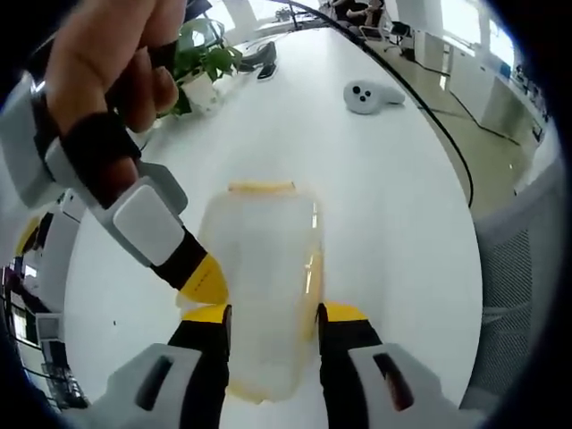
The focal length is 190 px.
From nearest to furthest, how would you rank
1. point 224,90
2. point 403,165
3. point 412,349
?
point 412,349 → point 403,165 → point 224,90

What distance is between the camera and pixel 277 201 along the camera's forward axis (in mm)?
239

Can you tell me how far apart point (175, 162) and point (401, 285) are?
17.66 inches

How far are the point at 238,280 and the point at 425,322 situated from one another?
0.712 feet

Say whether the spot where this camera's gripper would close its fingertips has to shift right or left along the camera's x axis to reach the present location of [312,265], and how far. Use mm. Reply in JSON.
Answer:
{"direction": "right", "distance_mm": 35}

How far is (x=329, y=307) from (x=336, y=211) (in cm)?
13.4

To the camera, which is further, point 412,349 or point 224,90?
point 224,90

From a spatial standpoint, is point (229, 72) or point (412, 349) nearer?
point (412, 349)

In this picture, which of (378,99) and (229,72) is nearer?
(378,99)

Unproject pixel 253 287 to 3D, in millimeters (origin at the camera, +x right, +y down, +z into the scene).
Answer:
(-31, 78, 197)

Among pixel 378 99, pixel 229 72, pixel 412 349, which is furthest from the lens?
pixel 229 72

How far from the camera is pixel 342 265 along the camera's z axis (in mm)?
184

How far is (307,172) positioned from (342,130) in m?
0.104

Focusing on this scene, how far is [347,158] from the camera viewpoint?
0.796ft

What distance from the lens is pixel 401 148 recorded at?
0.228 metres

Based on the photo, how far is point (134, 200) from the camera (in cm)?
4.9

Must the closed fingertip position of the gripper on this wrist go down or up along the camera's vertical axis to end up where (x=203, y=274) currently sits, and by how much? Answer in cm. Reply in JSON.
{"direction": "up", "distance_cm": 2.2}

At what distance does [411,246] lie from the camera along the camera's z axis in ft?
0.559

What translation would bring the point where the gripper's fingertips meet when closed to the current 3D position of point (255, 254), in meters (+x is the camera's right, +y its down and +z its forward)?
(-0.028, -0.007, 0.090)

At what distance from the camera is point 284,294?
0.186m

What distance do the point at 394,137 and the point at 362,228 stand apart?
171 millimetres

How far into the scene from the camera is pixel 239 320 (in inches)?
7.19

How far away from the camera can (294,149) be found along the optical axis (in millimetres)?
273

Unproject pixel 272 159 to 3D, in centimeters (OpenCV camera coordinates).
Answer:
(-1.4, -8.6, 27.6)

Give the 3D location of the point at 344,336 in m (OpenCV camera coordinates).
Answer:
(0.029, 0.054, 0.069)

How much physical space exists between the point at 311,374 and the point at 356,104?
392 millimetres

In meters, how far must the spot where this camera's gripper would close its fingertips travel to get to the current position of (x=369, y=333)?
0.071
